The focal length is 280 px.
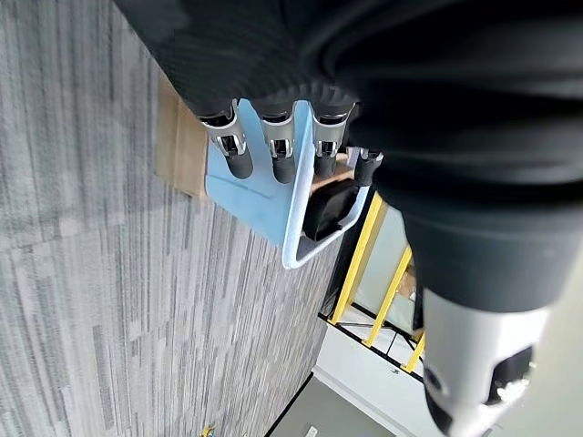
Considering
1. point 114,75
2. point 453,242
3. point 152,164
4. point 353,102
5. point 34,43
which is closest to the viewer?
point 453,242

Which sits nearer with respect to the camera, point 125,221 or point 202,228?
point 125,221

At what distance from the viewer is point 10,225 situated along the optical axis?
1.561 ft

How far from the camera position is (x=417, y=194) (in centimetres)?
6.2

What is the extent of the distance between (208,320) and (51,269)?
57.6cm

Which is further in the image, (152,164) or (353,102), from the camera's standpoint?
(152,164)

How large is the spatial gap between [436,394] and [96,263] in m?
0.72

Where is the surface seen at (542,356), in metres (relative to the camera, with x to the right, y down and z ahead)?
(1.632, 0.809, 1.888)

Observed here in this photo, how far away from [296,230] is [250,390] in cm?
158.5

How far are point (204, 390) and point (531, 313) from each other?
1.42 m

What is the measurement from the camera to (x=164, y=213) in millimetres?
709

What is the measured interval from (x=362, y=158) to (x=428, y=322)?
0.378 ft

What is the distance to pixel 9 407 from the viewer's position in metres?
0.59

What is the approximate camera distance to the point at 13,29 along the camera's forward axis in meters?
0.38

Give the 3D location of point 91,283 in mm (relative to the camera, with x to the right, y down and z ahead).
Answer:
(-457, 108, 634)

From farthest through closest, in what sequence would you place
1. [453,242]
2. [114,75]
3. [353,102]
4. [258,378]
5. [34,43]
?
1. [258,378]
2. [114,75]
3. [34,43]
4. [353,102]
5. [453,242]

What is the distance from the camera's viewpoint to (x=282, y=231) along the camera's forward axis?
1.520 feet

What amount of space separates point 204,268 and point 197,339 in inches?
12.13

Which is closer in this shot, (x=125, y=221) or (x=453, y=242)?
(x=453, y=242)

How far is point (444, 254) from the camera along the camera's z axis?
64 millimetres

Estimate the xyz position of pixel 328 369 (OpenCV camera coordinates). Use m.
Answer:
(0.309, 1.345, 2.857)

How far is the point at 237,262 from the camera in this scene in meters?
1.06

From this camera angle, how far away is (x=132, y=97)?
0.54 meters
